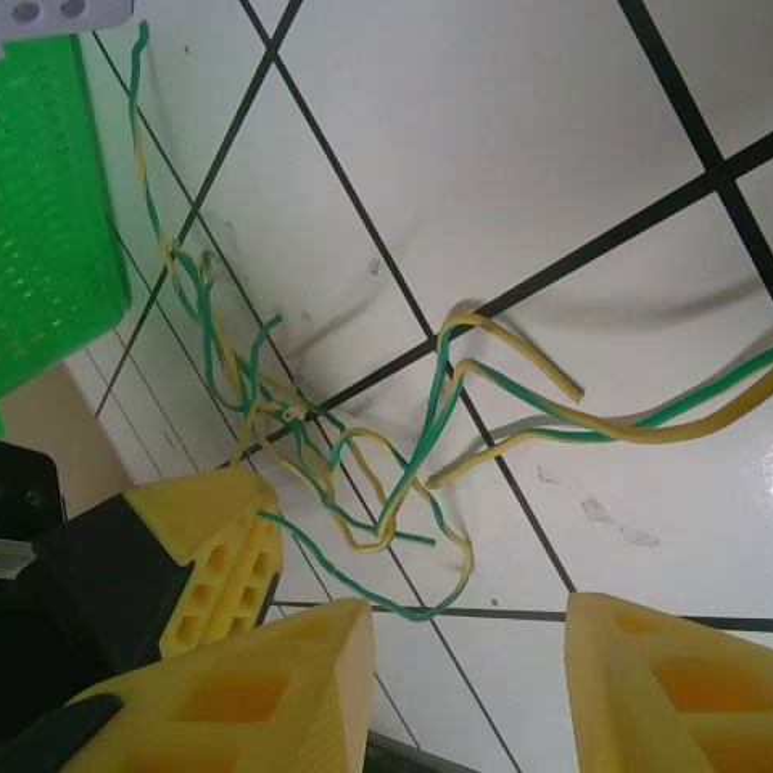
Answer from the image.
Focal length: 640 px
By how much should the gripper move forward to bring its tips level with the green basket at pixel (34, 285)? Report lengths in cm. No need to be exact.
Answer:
Roughly 23 centimetres
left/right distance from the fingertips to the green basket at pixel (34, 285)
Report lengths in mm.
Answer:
Left 209 millimetres
